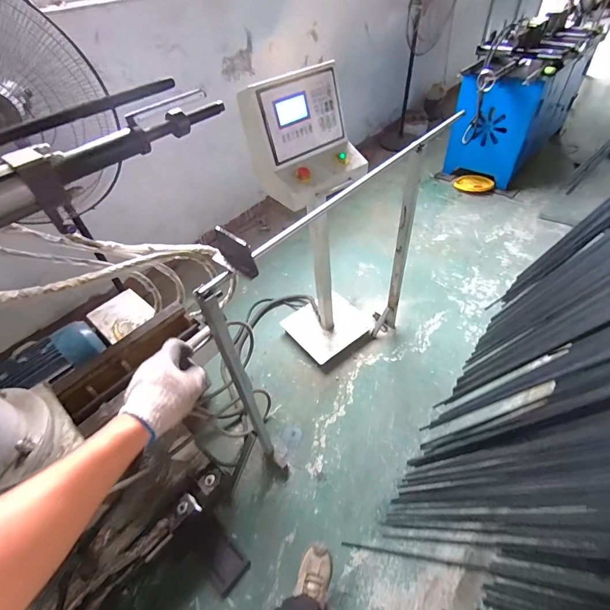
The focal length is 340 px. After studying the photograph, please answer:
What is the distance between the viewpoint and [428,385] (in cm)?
164.7

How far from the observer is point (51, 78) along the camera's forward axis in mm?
1249

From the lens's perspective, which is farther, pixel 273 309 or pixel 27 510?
pixel 273 309

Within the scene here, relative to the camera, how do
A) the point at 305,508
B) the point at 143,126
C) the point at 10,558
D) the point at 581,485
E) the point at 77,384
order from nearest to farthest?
the point at 10,558, the point at 581,485, the point at 143,126, the point at 77,384, the point at 305,508

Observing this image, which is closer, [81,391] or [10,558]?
[10,558]

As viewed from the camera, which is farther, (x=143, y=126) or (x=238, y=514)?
(x=238, y=514)

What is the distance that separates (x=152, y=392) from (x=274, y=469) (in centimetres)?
115.8

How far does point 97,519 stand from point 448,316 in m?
1.854

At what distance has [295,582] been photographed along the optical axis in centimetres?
117.0

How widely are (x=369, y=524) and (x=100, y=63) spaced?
2.436 metres

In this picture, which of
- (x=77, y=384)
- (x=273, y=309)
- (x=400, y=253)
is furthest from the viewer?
(x=273, y=309)

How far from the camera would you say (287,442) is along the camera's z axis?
5.065ft

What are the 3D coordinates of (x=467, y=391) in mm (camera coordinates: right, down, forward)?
(517, 274, 1074)

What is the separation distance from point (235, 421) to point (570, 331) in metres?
1.338

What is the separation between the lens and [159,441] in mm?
1270

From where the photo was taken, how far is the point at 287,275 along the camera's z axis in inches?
89.83

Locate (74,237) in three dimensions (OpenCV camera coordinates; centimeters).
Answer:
(-58.1, -17.0, 85.4)

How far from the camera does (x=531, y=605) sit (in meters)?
1.084

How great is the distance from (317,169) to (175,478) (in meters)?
1.287

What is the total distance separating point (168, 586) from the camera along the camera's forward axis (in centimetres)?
122.6

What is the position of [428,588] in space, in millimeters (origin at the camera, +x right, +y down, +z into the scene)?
(424, 971, 1159)

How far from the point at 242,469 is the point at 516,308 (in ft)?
4.146

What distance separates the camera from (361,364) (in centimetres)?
177.5
